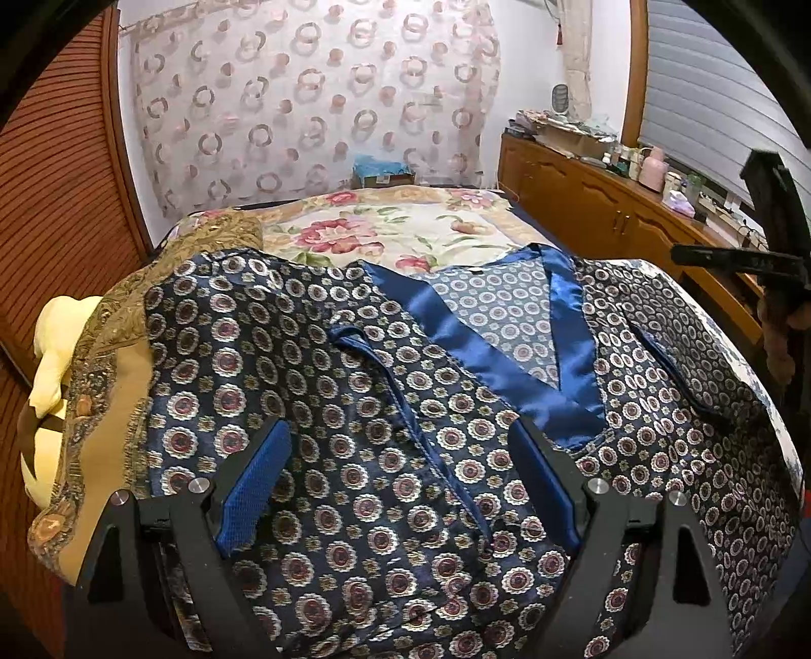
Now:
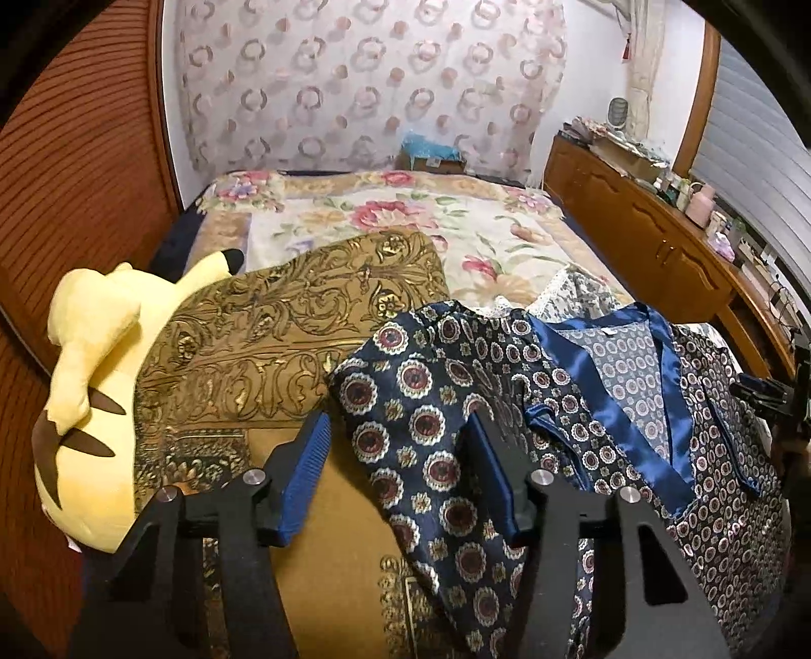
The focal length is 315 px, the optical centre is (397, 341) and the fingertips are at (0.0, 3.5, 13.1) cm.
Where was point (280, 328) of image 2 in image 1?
[144, 288]
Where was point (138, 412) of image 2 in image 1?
[72, 362]
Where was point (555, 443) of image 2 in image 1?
[367, 361]
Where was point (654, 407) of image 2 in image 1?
[533, 331]
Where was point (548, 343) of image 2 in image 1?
[382, 282]
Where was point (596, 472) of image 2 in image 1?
[427, 392]
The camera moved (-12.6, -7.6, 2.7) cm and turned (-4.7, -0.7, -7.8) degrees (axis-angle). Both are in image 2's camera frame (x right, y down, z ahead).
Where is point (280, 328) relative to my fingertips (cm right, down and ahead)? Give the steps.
Match in image 1: (144, 288)
Lens distortion: too large to triangulate
Depth ≈ 15.3 cm
Right of the camera ≈ -6.0 cm
Down from the camera ≈ -0.6 cm
From the fingertips = (right, down, depth) − fingertips = (-6.0, -0.6, 15.3) − (0.0, 3.5, 13.1) = (-6.0, -4.1, 2.2) cm
Would closing now pinch that exact spot? no
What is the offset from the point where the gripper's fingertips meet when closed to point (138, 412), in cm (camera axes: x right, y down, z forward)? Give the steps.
Match in image 1: (72, 362)
Lens distortion: too large to triangulate
Depth ≈ 13.9 cm
Right of the camera ≈ -15.8 cm
Down from the camera ≈ 4.4 cm
From the fingertips = (right, down, depth) − fingertips = (-15.8, 4.4, 13.9) − (0.0, 3.5, 13.1) = (-15.8, 0.9, 0.8) cm
Would closing now pinch that exact spot? no
